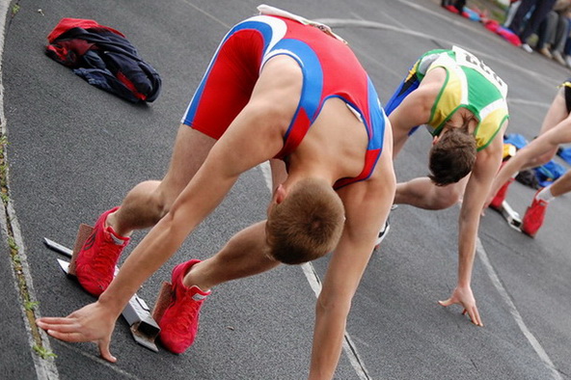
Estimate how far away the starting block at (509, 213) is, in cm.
1003.9
